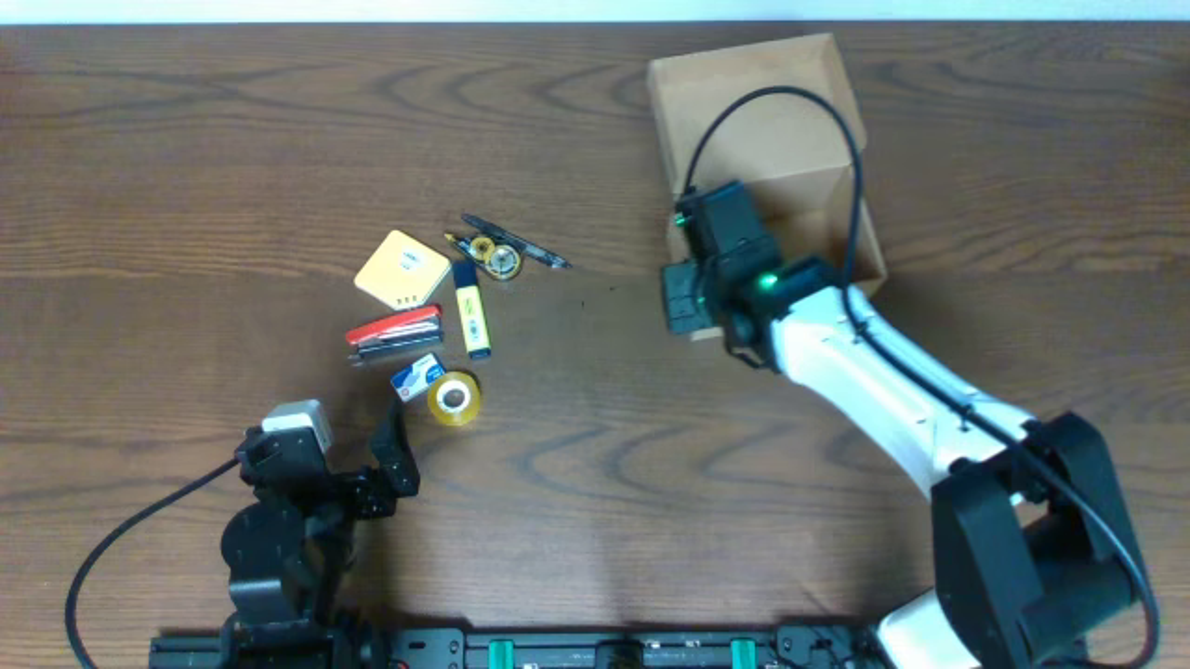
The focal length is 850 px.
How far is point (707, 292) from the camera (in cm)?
73.8
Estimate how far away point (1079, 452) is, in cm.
43.9
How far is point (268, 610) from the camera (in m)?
0.584
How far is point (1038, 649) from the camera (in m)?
0.447
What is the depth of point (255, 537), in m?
0.586
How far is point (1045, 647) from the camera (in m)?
0.448
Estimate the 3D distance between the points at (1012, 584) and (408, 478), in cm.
47.1
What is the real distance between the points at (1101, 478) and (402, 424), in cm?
54.3
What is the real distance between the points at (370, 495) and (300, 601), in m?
0.118
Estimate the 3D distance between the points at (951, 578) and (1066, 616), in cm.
5.8
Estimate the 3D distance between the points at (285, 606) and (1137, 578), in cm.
52.2
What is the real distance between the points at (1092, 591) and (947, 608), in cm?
7.7
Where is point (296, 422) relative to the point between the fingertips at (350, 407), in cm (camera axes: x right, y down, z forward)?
-4.7, 1.3, -0.8
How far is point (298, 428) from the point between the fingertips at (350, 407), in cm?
5.1
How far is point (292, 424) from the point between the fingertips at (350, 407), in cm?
5.2
